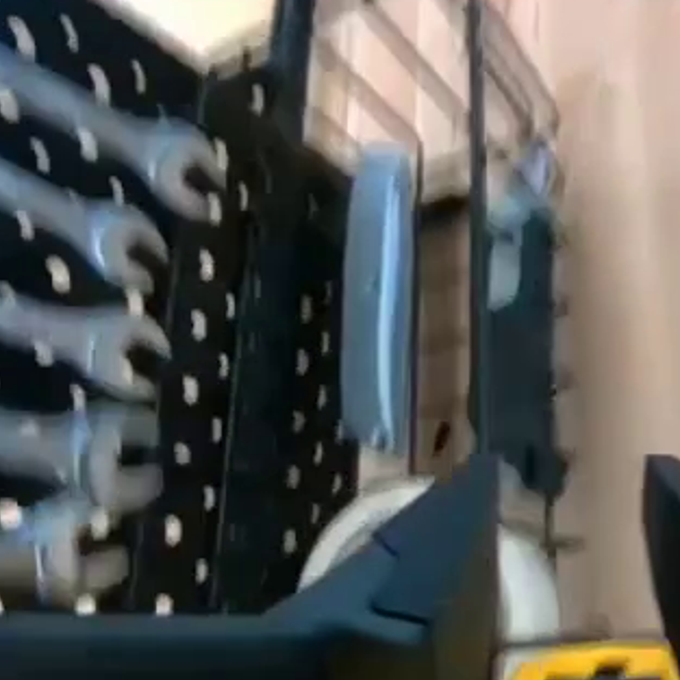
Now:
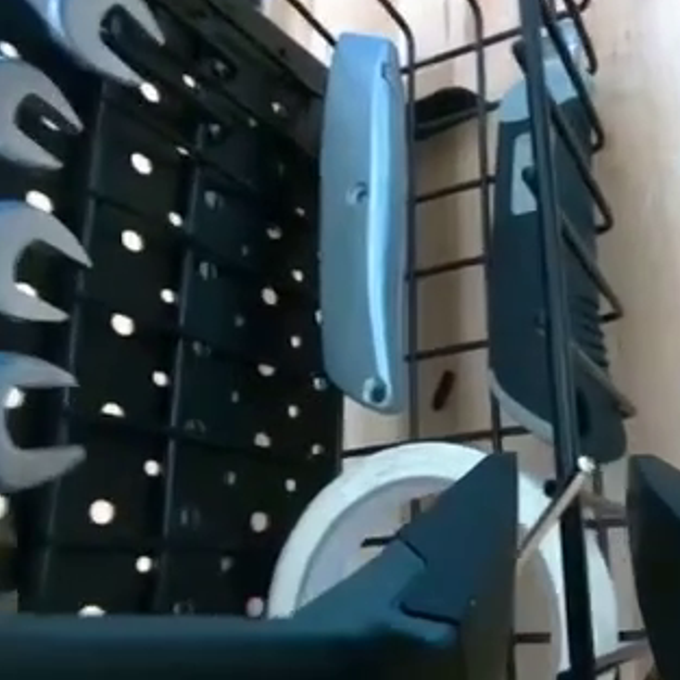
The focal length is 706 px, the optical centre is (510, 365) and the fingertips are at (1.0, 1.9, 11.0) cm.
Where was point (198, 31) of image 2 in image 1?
[253, 164]
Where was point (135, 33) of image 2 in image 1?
[207, 183]
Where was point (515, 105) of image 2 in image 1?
[493, 221]
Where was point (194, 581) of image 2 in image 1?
[238, 587]
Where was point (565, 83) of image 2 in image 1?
[534, 201]
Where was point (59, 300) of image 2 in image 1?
[149, 373]
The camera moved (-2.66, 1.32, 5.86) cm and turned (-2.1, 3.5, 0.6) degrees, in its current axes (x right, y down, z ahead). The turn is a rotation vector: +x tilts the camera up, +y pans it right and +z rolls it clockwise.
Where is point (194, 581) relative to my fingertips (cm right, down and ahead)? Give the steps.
Match in image 1: (238, 587)
Lens distortion: small, but the point shifts too little to triangulate reliably
Depth by eye ≈ 19.9 cm
Right of the camera = (x − centre x) × depth / focal length = (194 − 510) × 19.9 / 706 = -8.9 cm
Down from the camera = (y − centre y) × depth / focal length = (581 − 365) × 19.9 / 706 = 6.1 cm
Offset = (right, down, depth) − fingertips = (-8.9, 6.1, 19.9) − (1.0, 1.9, 11.0) = (-9.9, 4.2, 8.9) cm
If I closed now, would that point be between the fingertips? no
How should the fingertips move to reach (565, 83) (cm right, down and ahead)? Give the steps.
Match in image 1: (534, 201)
Lens distortion: small
Without the rotation = (534, 201) rotated by (2.1, -3.5, -0.6) degrees = (489, 173)
Shift in y = 173 − 83 = 90 px
Pixels from centre = 173 − 365 = -192 px
Depth = (focal length × move down − pixels from centre × move ahead) / shift = (706 × 1.32 − (-192) × 5.86) / 90 = (931.92 − (-1125.12)) / 90 = 2057.04 / 90 = 22.9 cm
Right of the camera = (x − centre x) × depth / focal length = (565 − 510) × 22.9 / 706 = 1.8 cm
Down from the camera = (y − centre y) × depth / focal length = (83 − 365) × 22.9 / 706 = -9.1 cm
Offset = (right, down, depth) − fingertips = (1.8, -9.1, 22.9) − (1.0, 1.9, 11.0) = (0.8, -11.0, 11.9) cm
If I closed now, would that point be between the fingertips? no
